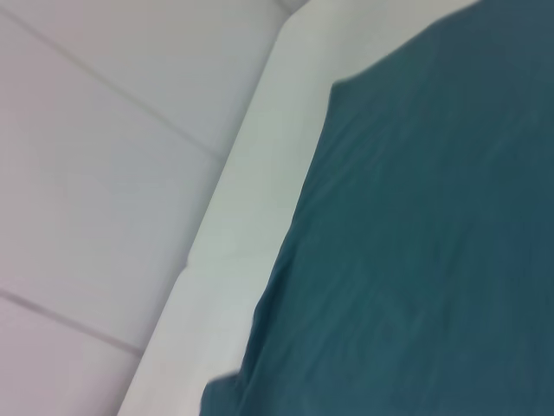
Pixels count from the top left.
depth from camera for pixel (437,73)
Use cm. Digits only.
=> 59.8
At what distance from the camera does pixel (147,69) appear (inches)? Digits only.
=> 38.3
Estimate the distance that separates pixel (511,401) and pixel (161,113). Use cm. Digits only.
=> 79.6
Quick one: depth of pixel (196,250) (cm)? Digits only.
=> 92.1
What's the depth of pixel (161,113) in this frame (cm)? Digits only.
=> 97.7
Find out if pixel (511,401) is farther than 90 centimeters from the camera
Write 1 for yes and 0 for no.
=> 0
